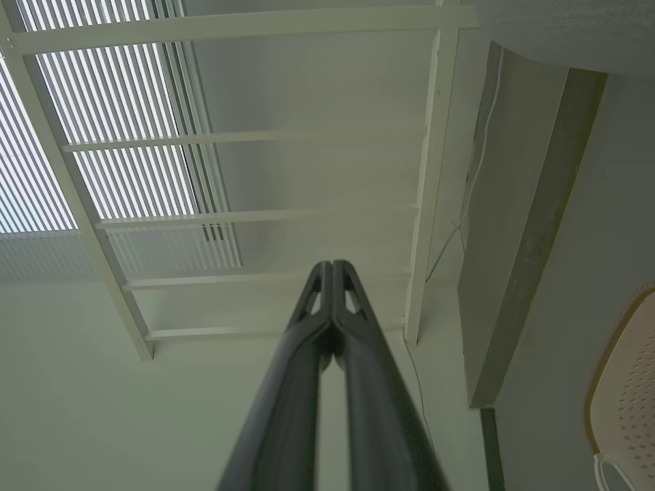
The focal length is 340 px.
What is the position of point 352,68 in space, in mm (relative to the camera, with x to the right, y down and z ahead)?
(61, -433, 812)

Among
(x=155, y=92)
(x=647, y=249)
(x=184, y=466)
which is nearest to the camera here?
(x=647, y=249)

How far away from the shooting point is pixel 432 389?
3.174 ft

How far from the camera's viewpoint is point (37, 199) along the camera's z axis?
3.118 feet

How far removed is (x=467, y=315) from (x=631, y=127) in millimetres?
615

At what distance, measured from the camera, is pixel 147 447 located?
0.92 m

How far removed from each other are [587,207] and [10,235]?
1.51 m

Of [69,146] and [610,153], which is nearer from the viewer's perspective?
[610,153]

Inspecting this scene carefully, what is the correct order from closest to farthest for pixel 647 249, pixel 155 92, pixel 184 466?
pixel 647 249
pixel 155 92
pixel 184 466

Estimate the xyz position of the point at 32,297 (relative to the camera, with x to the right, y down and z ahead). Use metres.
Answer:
(-0.949, 0.168, 1.033)

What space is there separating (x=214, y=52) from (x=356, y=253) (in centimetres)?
67.3

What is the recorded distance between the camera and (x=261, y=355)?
99.0cm

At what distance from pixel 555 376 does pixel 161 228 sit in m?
0.99

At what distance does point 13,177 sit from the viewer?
90.8 cm

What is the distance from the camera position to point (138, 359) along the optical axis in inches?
38.95

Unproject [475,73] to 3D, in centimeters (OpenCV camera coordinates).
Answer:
(35.4, -41.1, 79.2)

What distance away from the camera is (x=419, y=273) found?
871mm

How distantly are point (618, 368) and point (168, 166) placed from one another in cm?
89.7

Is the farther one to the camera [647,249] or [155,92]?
[155,92]

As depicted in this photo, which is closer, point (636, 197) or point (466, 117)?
point (636, 197)

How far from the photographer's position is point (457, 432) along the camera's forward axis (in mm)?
945

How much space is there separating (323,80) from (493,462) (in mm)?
1127

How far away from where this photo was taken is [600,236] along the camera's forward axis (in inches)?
21.62
